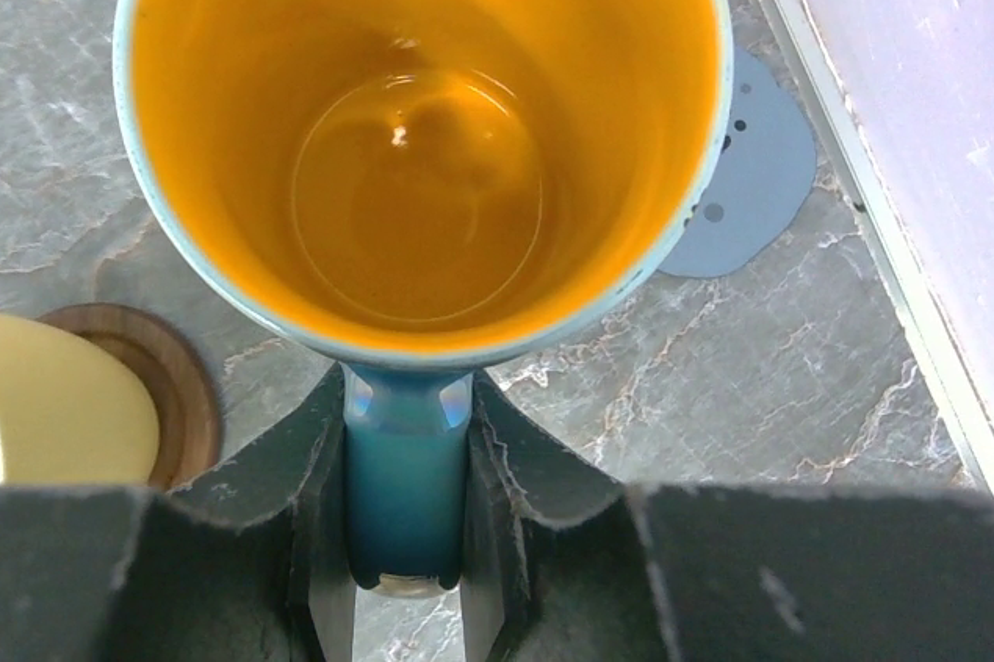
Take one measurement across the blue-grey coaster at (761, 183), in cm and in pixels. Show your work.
Actual size ≈ 7.3 cm
Opposite edges: (718, 276), (784, 90)
Size in pixels = √((784 − 718)² + (276 − 90)²) = 197 px
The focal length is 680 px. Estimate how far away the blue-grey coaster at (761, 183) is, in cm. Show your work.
Distance from the camera = focal length × actual size ÷ size in pixels = 680 × 7.3 ÷ 197 = 25.2 cm
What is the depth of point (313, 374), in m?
0.240
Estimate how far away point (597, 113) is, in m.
0.114
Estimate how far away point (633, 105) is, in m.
0.103
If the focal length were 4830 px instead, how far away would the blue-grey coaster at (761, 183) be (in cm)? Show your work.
Distance from the camera = focal length × actual size ÷ size in pixels = 4830 × 7.3 ÷ 197 = 179.0 cm
